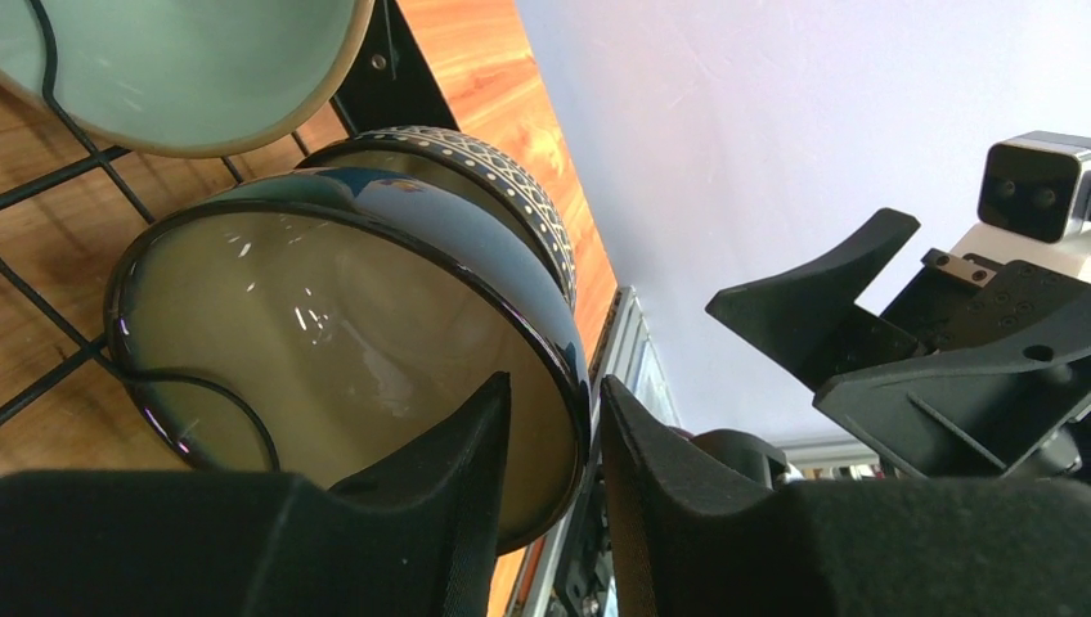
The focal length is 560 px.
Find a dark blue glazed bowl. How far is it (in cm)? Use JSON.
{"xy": [335, 289], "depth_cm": 15.2}
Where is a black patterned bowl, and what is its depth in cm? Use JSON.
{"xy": [438, 154], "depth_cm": 15.9}
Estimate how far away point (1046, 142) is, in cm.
24.8
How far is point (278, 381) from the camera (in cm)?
16.4
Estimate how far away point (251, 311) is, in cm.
14.8
